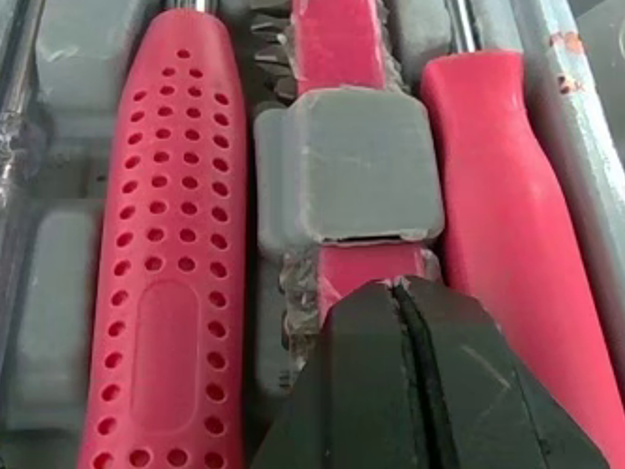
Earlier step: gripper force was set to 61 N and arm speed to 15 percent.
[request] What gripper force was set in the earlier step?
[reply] 61 N
[request] is the camera less than 3 centimeters away from the spot at pixel (483, 451)
[reply] no
[request] Please determine how far apart the point at (166, 340) and the spot at pixel (580, 66) are. Report lengths in cm.
[reply] Somewhere around 9.2 centimeters.
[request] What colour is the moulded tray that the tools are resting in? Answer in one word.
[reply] Grey
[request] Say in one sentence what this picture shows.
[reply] A dark gripper is positioned over a case of hand tools with brightly coloured handles.
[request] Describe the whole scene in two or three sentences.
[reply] Several tools with pinkish-red handles or parts lie side by side in a grey moulded tray, and the handle on the left is covered in small round dimples. A grey block sits across a flat pinkish-red strip in the middle, with clear plastic along its edges. The dark jaws of a gripper reach in from the bottom of the view.
[request] I need to know which of the spot at pixel (518, 235) and the spot at pixel (580, 66) is farther from the camera.
[reply] Farther: the spot at pixel (580, 66)
